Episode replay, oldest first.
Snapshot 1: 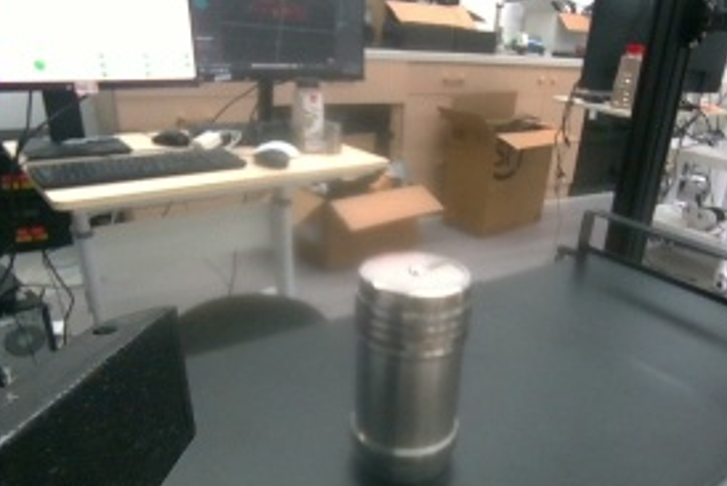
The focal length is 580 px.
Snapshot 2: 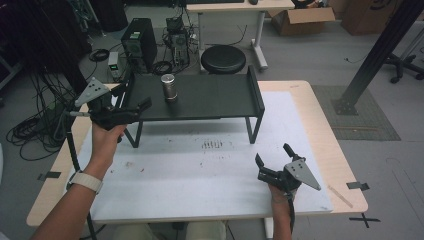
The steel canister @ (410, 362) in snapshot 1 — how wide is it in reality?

approx. 3.7 cm

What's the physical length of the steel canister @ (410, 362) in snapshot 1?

approx. 8.5 cm

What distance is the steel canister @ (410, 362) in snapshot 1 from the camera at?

approx. 19.6 cm

